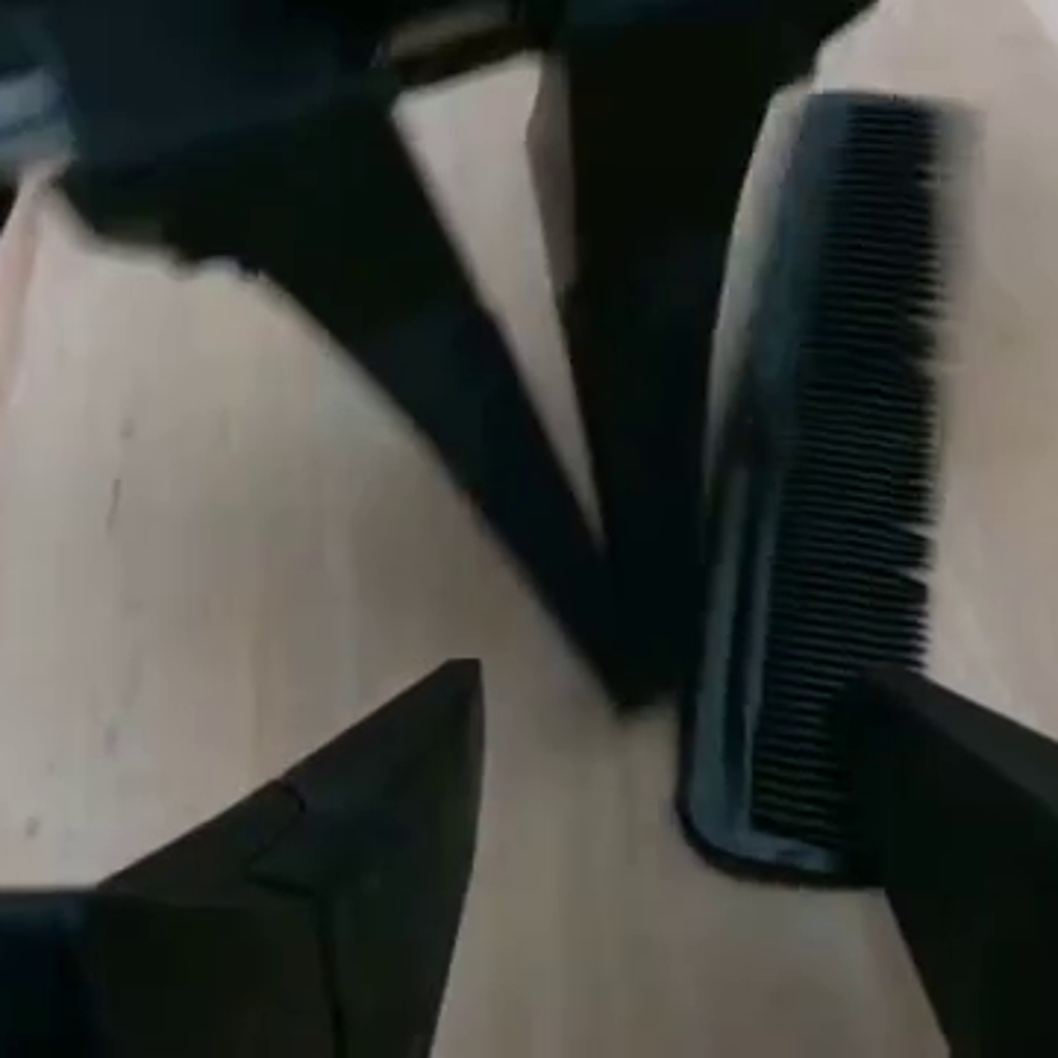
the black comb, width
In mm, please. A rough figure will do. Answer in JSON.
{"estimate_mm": 26}
